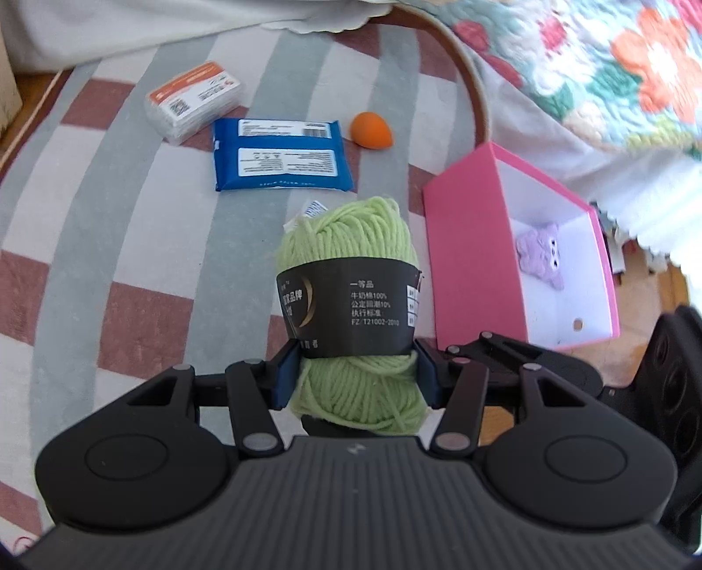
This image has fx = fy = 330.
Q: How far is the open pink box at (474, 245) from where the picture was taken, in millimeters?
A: 286 millimeters.
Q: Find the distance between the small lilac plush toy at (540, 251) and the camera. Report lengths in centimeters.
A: 40.7 centimeters.
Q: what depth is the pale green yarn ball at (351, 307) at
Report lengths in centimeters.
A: 12.5 centimeters.
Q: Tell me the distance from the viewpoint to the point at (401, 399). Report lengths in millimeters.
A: 125 millimeters.
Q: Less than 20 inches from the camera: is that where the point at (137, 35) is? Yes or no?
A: Yes.
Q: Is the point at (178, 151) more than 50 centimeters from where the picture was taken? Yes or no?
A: No.
